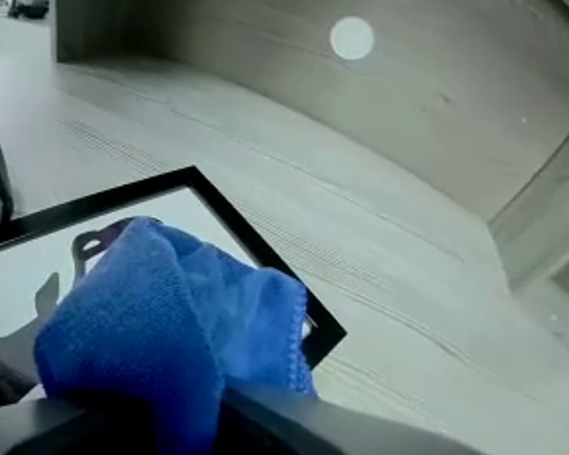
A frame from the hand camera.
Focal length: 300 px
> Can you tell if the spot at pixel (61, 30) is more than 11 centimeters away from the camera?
Yes.
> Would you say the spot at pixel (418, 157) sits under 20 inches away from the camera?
Yes.
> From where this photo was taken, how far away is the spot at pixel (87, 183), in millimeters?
172 millimeters.
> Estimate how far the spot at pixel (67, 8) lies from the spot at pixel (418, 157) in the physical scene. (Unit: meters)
Roughly 0.476 meters in a straight line.
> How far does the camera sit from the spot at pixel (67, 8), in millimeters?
Close to 228 millimeters.
